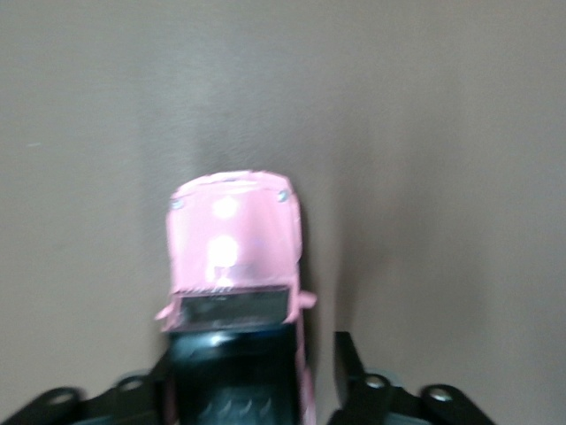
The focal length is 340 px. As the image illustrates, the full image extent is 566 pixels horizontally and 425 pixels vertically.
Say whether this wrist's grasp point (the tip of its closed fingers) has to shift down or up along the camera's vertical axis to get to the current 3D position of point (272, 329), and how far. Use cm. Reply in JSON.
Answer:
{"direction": "up", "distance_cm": 2.6}

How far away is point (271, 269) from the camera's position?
0.404 feet

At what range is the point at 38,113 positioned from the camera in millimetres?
151

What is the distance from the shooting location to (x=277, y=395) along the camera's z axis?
0.111 meters

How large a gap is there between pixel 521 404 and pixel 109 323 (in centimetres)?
19.9

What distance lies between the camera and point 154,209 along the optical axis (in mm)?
155

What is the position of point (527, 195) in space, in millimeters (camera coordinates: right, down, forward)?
(111, -10, 156)

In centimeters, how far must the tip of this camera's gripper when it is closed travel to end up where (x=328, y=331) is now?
3.2

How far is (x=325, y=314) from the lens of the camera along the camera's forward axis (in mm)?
159

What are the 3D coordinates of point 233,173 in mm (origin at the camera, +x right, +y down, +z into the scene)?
(-22, -18, 146)

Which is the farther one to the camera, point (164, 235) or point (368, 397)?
point (164, 235)

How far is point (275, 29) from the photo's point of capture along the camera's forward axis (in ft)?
0.492

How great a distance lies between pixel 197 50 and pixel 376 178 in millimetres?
98

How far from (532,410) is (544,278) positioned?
64 millimetres

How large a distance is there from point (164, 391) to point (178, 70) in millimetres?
129

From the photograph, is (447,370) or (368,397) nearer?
(368,397)

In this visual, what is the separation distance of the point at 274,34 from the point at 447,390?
0.495 ft

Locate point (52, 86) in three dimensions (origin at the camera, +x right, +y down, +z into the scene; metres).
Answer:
(-0.103, -0.058, 0.151)

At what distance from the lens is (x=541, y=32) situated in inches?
5.94

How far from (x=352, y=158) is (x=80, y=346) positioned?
0.153 metres

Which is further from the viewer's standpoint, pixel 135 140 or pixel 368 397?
pixel 135 140

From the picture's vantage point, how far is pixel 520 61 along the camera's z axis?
152 mm

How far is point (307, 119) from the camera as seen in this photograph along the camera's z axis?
153 millimetres

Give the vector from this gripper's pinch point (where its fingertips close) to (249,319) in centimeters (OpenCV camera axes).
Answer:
(-0.1, -2.9, -5.3)

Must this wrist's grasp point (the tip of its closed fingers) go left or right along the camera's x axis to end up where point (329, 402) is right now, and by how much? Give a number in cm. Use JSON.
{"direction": "right", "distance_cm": 3.1}
